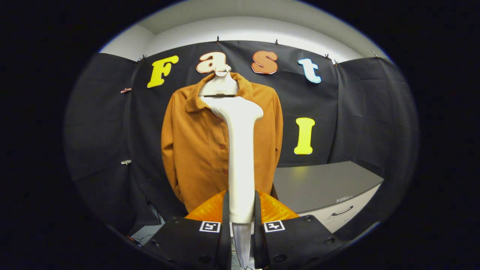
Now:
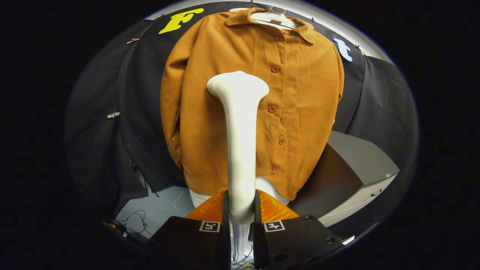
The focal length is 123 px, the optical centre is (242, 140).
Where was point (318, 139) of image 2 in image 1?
[264, 181]
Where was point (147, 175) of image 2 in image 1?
[159, 209]
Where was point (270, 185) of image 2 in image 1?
hidden
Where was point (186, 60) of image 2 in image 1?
[171, 144]
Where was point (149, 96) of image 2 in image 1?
[154, 148]
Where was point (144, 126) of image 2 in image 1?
[154, 171]
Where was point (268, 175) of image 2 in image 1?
hidden
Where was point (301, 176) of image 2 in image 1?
hidden
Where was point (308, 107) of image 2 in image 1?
hidden
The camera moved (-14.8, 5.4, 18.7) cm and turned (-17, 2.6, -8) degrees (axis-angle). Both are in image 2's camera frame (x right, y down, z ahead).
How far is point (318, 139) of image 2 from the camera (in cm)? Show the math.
In image 1: (264, 181)
Lens distortion: too large to triangulate
Estimated depth ≈ 26.7 cm
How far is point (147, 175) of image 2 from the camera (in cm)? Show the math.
In image 1: (159, 209)
Lens distortion: too large to triangulate
Estimated depth ≈ 87.9 cm
